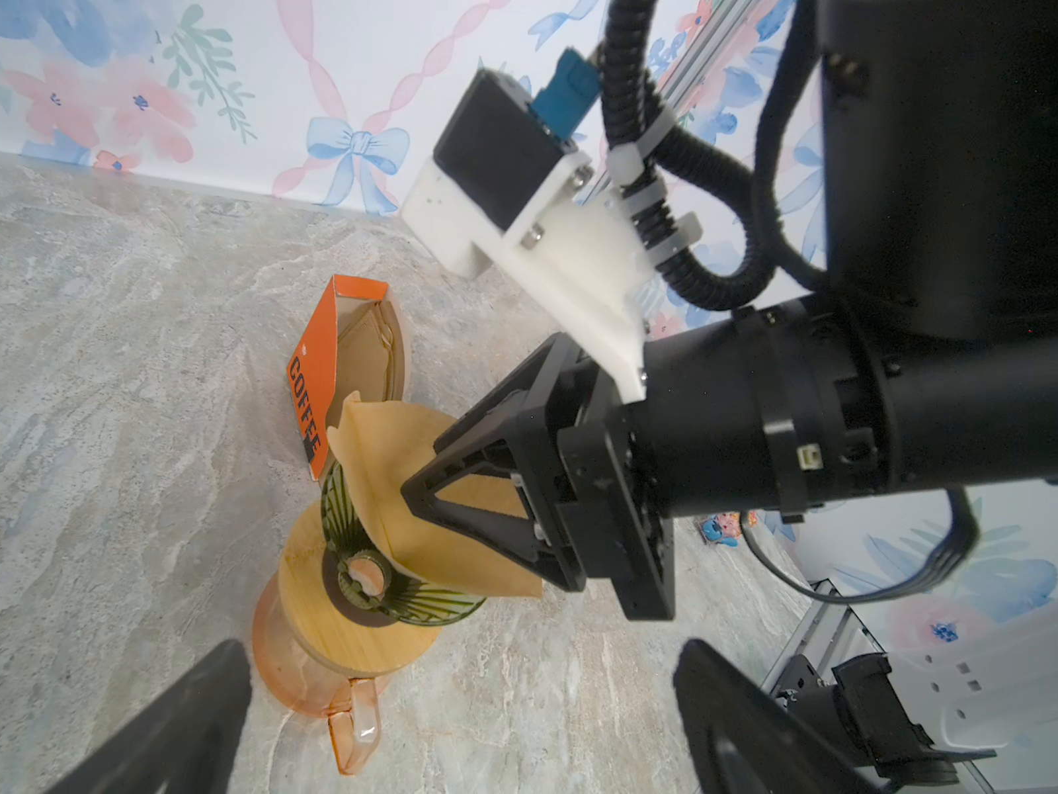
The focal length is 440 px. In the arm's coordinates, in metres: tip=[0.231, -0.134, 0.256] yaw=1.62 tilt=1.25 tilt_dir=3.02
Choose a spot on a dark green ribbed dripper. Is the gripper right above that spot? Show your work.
Dark green ribbed dripper: at (427, 601)
Going straight down, the gripper lands at: (267, 779)
Gap right in the image ≈ 0.027 m
Gap up in the image ≈ 0.046 m
Image right, in the arm's axes = (cos(yaw), sin(yaw)) = (cos(1.62), sin(1.62)) = (-0.049, 0.999)
Image up, in the arm's axes = (-sin(yaw), cos(yaw)) = (-0.999, -0.049)
Move = gap right × image right + gap up × image up = 0.027 × (-0.049, 0.999) + 0.046 × (-0.999, -0.049) = (-0.047, 0.025) m
Goal = tip + move = (0.231, -0.134) + (-0.047, 0.025) = (0.184, -0.109) m
Distance to move = √((-0.047)² + 0.025²) = 0.053 m
Lined up (within 0.02 m)? 0.053 ≥ 0.02, so no
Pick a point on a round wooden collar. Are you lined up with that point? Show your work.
Round wooden collar: at (351, 626)
Going straight down, the gripper lands at: (267, 779)
Gap right in the image ≈ 0.011 m
Gap up in the image ≈ 0.053 m
Image right, in the arm's axes = (cos(yaw), sin(yaw)) = (cos(1.62), sin(1.62)) = (-0.049, 0.999)
Image up, in the arm's axes = (-sin(yaw), cos(yaw)) = (-0.999, -0.049)
Move = gap right × image right + gap up × image up = 0.011 × (-0.049, 0.999) + 0.053 × (-0.999, -0.049) = (-0.053, 0.008) m
Goal = tip + move = (0.231, -0.134) + (-0.053, 0.008) = (0.178, -0.126) m
Distance to move = √((-0.053)² + 0.008²) = 0.054 m
Lined up (within 0.02 m)? 0.054 ≥ 0.02, so no
